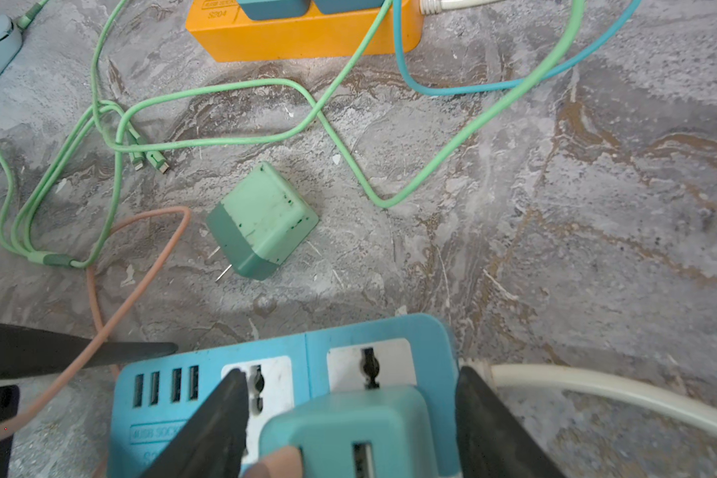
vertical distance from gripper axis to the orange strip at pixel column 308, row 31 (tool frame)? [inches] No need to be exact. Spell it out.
Three inches up
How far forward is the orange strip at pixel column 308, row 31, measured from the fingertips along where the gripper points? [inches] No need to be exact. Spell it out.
Six inches
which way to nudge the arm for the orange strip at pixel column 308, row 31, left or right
Left
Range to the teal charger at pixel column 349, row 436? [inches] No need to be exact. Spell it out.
Three inches
